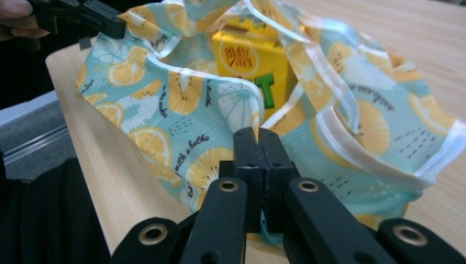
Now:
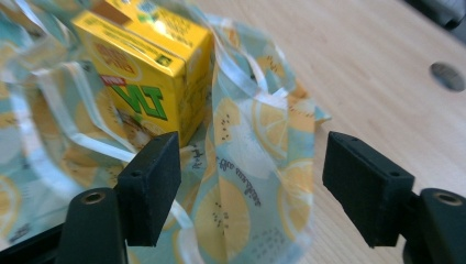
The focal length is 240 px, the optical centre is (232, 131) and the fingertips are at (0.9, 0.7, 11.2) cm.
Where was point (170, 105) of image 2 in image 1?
[280, 86]
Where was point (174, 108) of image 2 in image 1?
[283, 89]
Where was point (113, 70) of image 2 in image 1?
[233, 71]
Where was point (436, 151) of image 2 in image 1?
out of view
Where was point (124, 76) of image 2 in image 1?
[242, 73]
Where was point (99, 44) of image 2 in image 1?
[229, 48]
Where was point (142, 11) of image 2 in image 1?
[256, 23]
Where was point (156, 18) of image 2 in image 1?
[266, 25]
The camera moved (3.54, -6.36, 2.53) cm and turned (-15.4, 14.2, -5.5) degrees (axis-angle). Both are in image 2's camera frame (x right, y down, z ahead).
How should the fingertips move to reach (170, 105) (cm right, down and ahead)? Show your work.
Match in image 1: (280, 86)
Lens distortion: small
Corrected for the turn = (280, 86) rotated by (15.4, -14.2, 5.5) degrees = (229, 18)
Disparity in y = 18 - 105 = -87 px
Pixels from centre = 18 - 131 = -113 px
Depth = (focal length * move down - pixels from centre * move ahead) / disparity = (240 * (-6.36) - (-113) * 2.53) / (-87) = (-1526.4 - (-285.89)) / (-87) = -1240.51 / (-87) = 14.3 cm
Right of the camera = (x - centre x) * depth / focal length = (170 - 232) * 14.3 / 240 = -3.7 cm
Down from the camera = (y - centre y) * depth / focal length = (105 - 131) * 14.3 / 240 = -1.5 cm
From the fingertips = (right, down, depth) - fingertips = (-3.7, -1.5, 14.3) - (0.9, 0.7, 11.2) = (-4.6, -2.2, 3.1) cm
Between the fingers? no
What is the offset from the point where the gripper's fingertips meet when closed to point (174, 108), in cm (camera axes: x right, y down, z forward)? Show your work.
Match in image 1: (283, 89)
Lens distortion: small
Corrected for the turn = (283, 89) rotated by (15.4, -14.2, 5.5) degrees = (231, 22)
Disparity in y = 22 - 108 = -86 px
Pixels from centre = 22 - 131 = -109 px
Depth = (focal length * move down - pixels from centre * move ahead) / disparity = (240 * (-6.36) - (-109) * 2.53) / (-86) = (-1526.4 - (-275.77)) / (-86) = -1250.63 / (-86) = 14.5 cm
Right of the camera = (x - centre x) * depth / focal length = (174 - 232) * 14.5 / 240 = -3.5 cm
Down from the camera = (y - centre y) * depth / focal length = (108 - 131) * 14.5 / 240 = -1.4 cm
From the fingertips = (right, down, depth) - fingertips = (-3.5, -1.4, 14.5) - (0.9, 0.7, 11.2) = (-4.4, -2.1, 3.3) cm
Between the fingers? no
